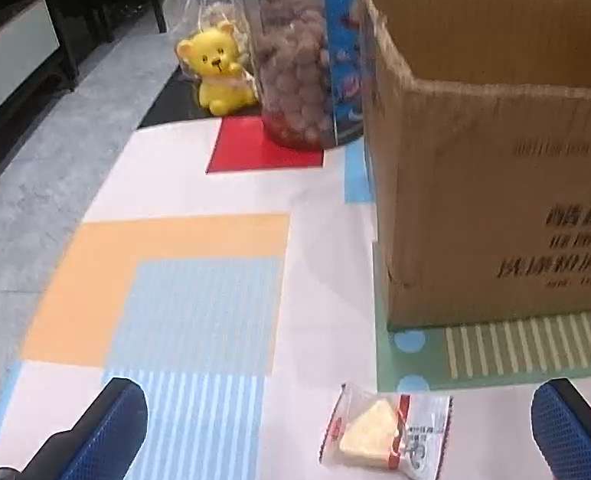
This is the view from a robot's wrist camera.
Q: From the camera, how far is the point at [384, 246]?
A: 231 millimeters
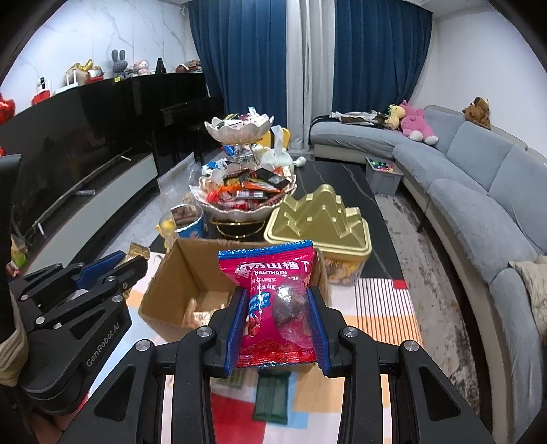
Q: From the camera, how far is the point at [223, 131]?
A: 480 millimeters
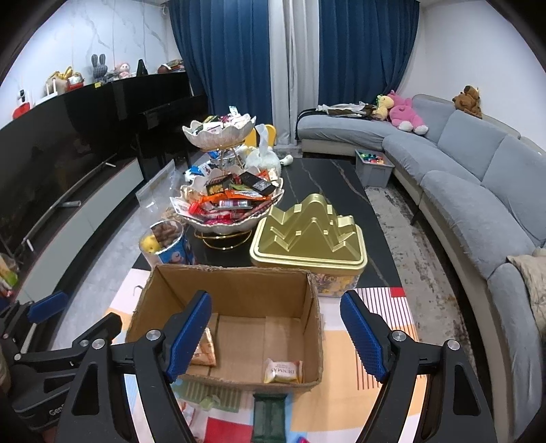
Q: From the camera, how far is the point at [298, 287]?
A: 293 millimeters
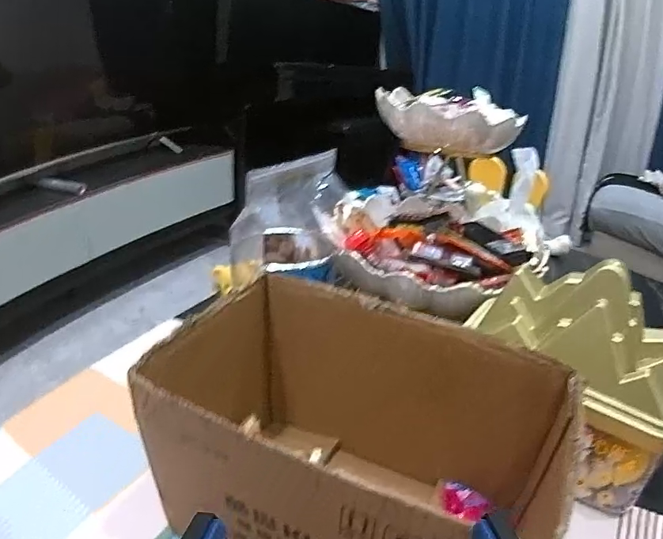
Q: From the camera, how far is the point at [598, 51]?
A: 2055 millimeters
